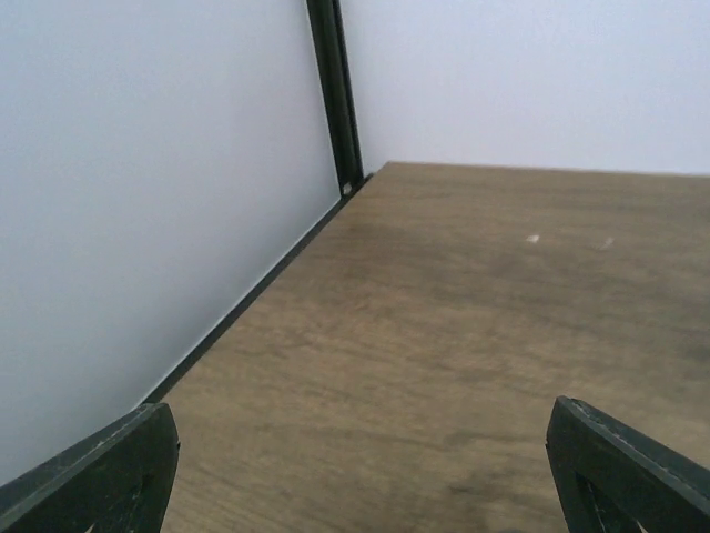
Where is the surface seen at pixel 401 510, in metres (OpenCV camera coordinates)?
(0.021, 0.122, 0.220)

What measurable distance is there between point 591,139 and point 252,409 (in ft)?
1.49

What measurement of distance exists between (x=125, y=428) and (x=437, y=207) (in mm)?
433

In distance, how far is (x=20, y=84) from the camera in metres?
0.26

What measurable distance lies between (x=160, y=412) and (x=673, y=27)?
52.7cm

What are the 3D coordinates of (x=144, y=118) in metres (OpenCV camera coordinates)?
(-0.169, -0.119, 0.339)

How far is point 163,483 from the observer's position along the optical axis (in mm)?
89

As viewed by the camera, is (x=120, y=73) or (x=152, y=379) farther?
(x=152, y=379)

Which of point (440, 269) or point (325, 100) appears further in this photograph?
point (325, 100)

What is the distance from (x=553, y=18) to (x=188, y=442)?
505mm

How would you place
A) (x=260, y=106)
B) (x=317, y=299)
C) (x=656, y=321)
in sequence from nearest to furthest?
1. (x=656, y=321)
2. (x=317, y=299)
3. (x=260, y=106)

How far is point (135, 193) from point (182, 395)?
0.16m

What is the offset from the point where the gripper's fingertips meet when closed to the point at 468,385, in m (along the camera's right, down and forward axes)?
(0.069, 0.039, 0.182)

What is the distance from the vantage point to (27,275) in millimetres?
278

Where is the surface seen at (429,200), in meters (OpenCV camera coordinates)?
(0.080, -0.079, 0.495)

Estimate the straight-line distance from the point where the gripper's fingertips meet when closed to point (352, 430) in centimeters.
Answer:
17.9

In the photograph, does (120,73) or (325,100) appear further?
(325,100)

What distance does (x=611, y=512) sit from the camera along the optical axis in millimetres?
79

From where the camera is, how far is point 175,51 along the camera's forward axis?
35.6cm

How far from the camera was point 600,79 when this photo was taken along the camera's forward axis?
450 millimetres

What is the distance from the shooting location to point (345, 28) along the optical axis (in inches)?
21.07

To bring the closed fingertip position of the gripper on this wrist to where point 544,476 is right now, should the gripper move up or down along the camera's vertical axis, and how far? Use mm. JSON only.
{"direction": "down", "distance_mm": 72}

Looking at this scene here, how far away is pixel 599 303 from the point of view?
32.2 centimetres

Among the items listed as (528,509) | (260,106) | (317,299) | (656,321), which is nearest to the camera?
(528,509)

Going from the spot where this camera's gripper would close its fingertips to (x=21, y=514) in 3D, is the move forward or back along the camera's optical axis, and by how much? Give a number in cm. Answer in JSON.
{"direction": "back", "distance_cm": 4.1}

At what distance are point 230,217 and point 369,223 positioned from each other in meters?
0.14

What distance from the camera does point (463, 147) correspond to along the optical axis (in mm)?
555
